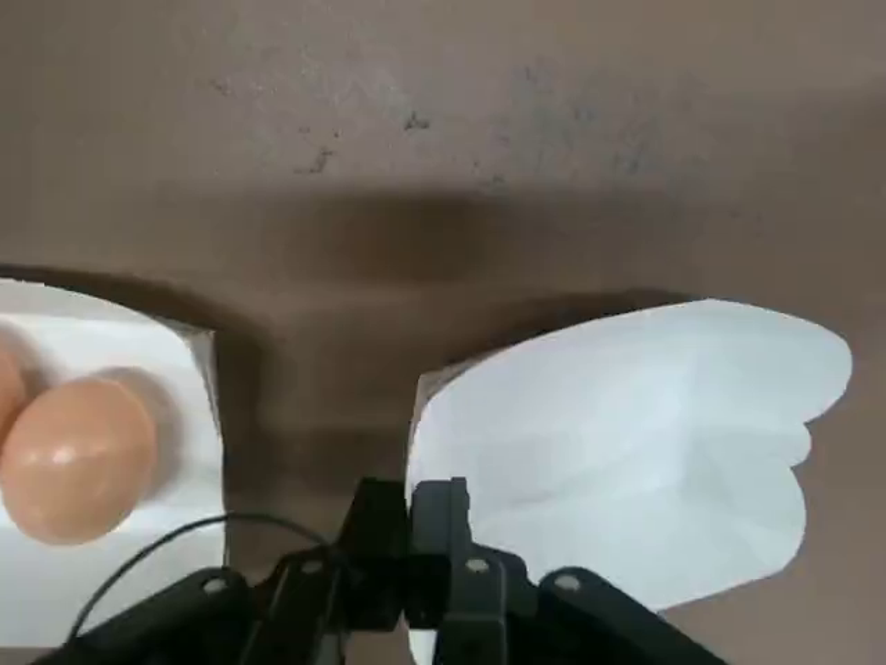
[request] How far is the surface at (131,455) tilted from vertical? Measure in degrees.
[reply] 39°
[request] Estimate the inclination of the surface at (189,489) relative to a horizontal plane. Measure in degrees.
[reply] 4°
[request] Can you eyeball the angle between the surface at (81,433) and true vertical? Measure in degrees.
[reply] 53°
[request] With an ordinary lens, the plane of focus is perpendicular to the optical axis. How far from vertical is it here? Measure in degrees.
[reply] 73°
